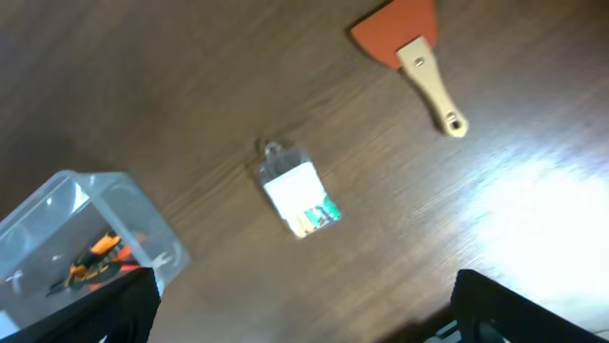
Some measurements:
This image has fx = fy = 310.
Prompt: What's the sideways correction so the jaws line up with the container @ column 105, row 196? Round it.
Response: Probably 23 centimetres left.

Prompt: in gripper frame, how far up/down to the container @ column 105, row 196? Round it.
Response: It's 11 centimetres down in the gripper's frame.

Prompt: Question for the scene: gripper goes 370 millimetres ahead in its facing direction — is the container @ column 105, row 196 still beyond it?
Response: No

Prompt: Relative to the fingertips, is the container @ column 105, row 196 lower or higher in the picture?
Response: In the picture, the container @ column 105, row 196 appears higher than the fingertips.

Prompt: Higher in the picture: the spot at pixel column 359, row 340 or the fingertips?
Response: In the picture, the fingertips appear higher than the spot at pixel column 359, row 340.

